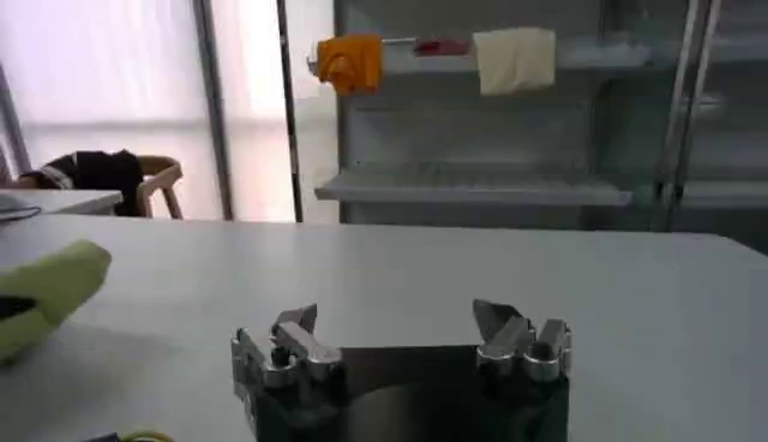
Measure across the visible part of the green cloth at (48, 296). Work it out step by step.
Real size: about 5.0 cm
Endpoints: (31, 263), (61, 320)
Size in pixels = sqrt((61 - 31)^2 + (320 - 263)^2) = 64 px
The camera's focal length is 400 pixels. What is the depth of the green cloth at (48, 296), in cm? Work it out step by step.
Depth = focal length * real size / size in pixels = 400 * 5.0 / 64 = 31.2 cm
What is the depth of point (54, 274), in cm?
31.3
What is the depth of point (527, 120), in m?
1.40
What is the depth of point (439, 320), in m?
0.37
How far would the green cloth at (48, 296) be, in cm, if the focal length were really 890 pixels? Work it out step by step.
Depth = focal length * real size / size in pixels = 890 * 5.0 / 64 = 69.5 cm
